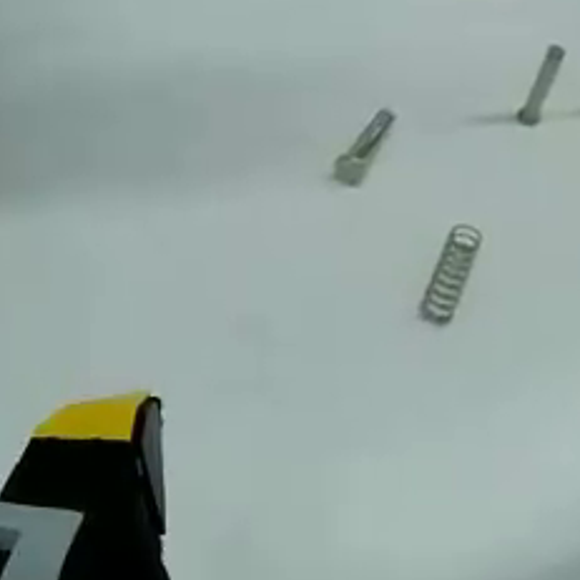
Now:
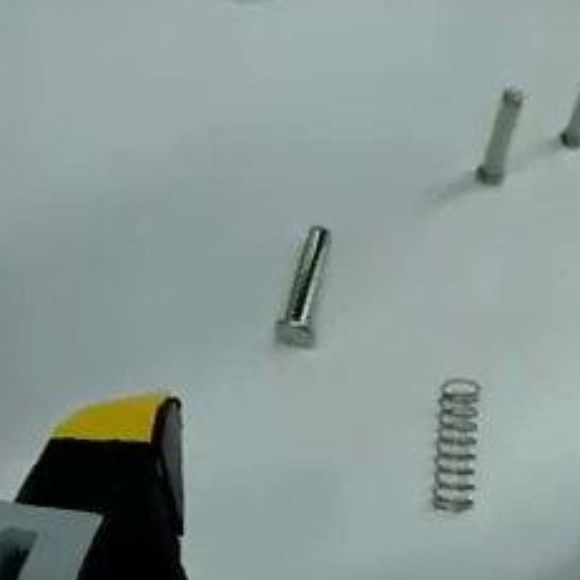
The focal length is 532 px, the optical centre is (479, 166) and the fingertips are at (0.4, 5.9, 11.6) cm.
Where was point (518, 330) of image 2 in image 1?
[521, 218]
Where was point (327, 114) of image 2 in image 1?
[407, 49]
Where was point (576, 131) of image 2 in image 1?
out of view
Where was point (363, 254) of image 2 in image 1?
[412, 141]
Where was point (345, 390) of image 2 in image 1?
[373, 223]
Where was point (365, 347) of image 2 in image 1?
[397, 197]
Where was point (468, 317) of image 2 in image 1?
[484, 199]
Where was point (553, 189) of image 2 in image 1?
[577, 142]
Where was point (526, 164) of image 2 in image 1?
[559, 119]
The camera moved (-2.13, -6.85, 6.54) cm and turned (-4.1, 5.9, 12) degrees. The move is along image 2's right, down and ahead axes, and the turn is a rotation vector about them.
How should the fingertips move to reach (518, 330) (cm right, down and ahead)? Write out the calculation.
Match in image 1: (521, 218)
Lens distortion: small
With the camera's turn undone = (521, 218) rotated by (4.1, -5.9, -12) degrees = (472, 176)
Parallax in y = 176 - 330 = -154 px
Pixels from centre = 176 - 166 = 10 px
Depth = (focal length * move down - pixels from centre * move ahead) / parallax = (532 * (-6.85) - 10 * 6.54) / (-154) = (-3644.2 - 65.4) / (-154) = -3709.6 / (-154) = 24.1 cm
Right of the camera: about 1.8 cm
Down from the camera: about 7.7 cm
Offset = (right, down, depth) - fingertips = (1.8, 7.7, 24.1) - (0.4, 5.9, 11.6) = (1.4, 1.8, 12.5) cm
Between the fingers? no
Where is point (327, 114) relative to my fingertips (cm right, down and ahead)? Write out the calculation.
Match in image 1: (407, 49)
Lens distortion: small
With the camera's turn undone = (407, 49) rotated by (4.1, -5.9, -12) degrees = (321, 30)
Parallax in y = 30 - 114 = -84 px
Pixels from centre = 30 - 166 = -136 px
Depth = (focal length * move down - pixels from centre * move ahead) / parallax = (532 * (-6.85) - (-136) * 6.54) / (-84) = (-3644.2 - (-889.44)) / (-84) = -2754.76 / (-84) = 32.8 cm
Right of the camera: about -9.6 cm
Down from the camera: about -3.3 cm
Offset = (right, down, depth) - fingertips = (-9.6, -3.3, 32.8) - (0.4, 5.9, 11.6) = (-10.0, -9.2, 21.2) cm
Between the fingers? no
